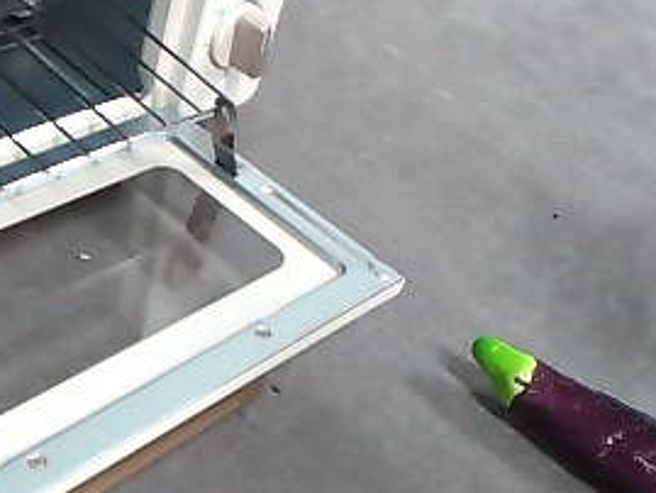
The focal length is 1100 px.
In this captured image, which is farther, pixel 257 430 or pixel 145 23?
pixel 145 23

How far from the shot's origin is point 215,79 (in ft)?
1.93

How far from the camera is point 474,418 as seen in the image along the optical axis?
534 millimetres

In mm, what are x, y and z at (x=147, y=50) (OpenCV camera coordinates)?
(-90, -99, 556)

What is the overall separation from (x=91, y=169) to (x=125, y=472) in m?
0.16

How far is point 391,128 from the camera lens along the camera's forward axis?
70.3 cm

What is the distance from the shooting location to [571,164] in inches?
28.66

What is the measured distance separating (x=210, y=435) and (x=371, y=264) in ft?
0.36

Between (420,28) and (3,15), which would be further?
(420,28)

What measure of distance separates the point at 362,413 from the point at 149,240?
141 mm

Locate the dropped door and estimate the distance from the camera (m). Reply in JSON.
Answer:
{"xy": [42, 342], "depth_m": 0.487}

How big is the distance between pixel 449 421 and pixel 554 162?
0.25 meters

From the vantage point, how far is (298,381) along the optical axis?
0.52m

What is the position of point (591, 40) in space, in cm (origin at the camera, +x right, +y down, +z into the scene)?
(19.1, -15.1, 86.3)

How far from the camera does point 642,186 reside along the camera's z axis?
730 mm

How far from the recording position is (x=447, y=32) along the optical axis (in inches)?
32.04

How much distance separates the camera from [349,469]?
48.7 cm

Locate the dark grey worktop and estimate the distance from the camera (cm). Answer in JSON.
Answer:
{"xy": [554, 98], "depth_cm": 78.5}

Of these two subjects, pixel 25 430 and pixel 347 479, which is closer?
pixel 25 430
